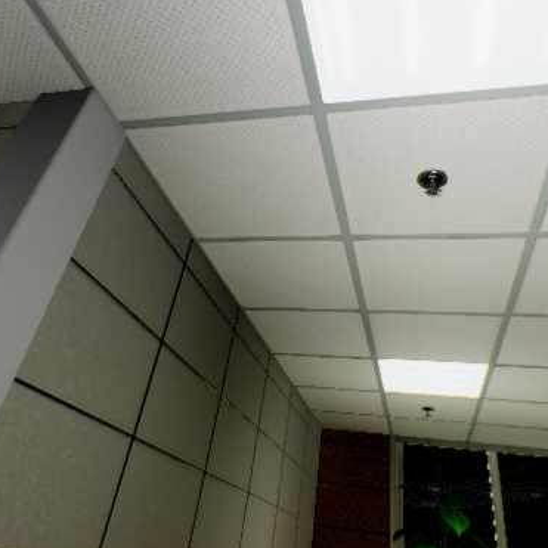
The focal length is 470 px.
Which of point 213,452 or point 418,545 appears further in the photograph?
point 418,545

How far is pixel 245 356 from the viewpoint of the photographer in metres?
4.09

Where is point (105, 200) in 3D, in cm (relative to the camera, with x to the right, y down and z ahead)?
(-78, -36, 220)

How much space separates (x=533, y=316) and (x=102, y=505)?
2.87m

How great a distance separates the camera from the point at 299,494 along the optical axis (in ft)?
19.5

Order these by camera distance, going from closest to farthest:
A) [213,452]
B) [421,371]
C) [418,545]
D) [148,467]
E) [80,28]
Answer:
[80,28], [148,467], [213,452], [421,371], [418,545]

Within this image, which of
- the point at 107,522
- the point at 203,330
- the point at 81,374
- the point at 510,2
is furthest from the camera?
the point at 203,330

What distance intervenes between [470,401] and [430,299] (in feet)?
7.81

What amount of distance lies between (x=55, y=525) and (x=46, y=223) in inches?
46.4

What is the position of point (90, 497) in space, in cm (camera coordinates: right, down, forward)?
(-79, 94, 223)

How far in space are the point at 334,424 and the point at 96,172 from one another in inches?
225

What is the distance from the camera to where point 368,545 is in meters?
6.46

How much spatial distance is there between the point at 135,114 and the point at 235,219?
88 centimetres

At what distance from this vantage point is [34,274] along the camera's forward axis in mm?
1786

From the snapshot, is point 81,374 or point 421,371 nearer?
point 81,374

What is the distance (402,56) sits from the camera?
5.47 feet

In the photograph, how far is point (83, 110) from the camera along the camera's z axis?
1978 mm

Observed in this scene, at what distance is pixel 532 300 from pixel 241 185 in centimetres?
208

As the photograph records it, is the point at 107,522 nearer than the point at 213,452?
Yes

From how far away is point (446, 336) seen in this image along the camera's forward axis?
381cm

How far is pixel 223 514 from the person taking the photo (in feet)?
12.1

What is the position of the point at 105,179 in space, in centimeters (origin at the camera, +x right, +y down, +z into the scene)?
(-77, -44, 214)

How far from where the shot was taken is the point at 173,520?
2.96 meters
